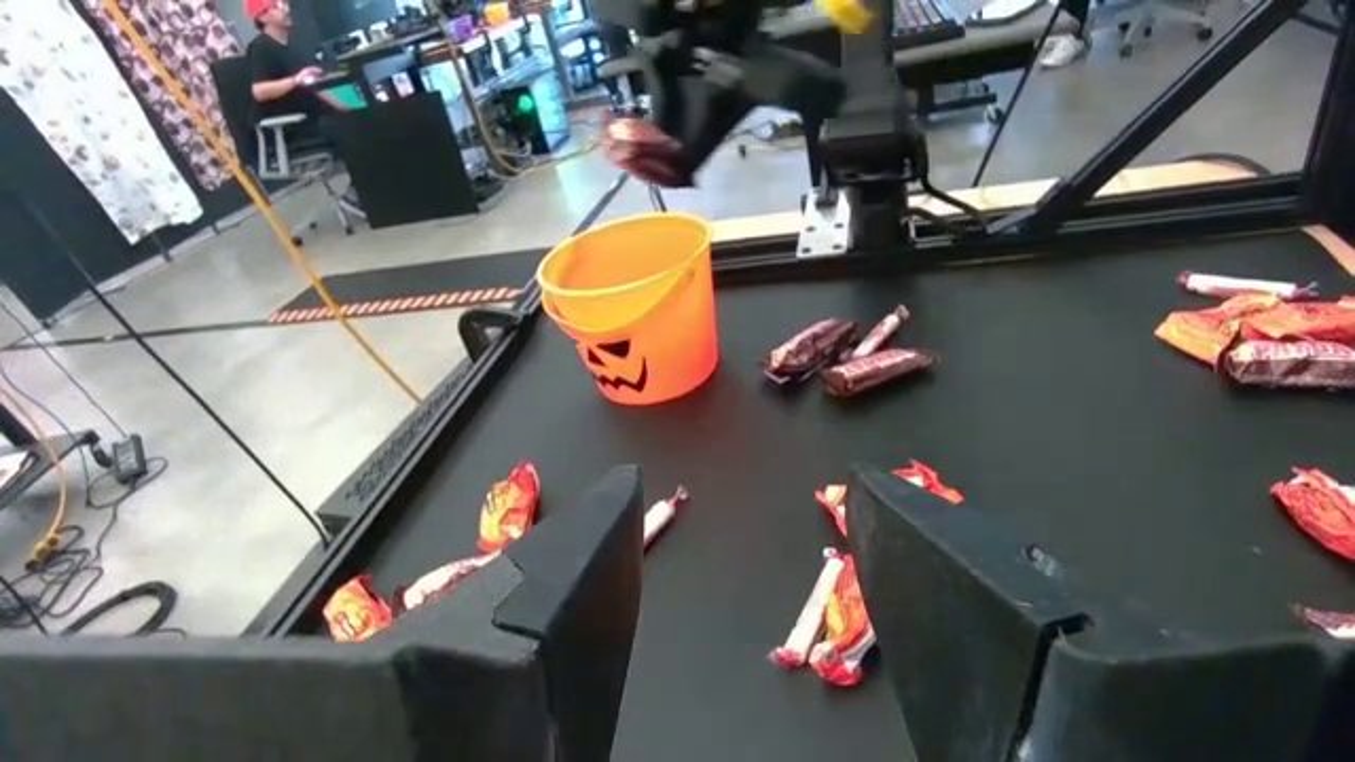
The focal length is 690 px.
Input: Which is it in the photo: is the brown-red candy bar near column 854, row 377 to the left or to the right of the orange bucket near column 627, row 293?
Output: Right.
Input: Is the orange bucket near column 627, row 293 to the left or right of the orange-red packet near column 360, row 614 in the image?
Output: Right.
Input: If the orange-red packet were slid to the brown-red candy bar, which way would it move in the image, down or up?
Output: Up.
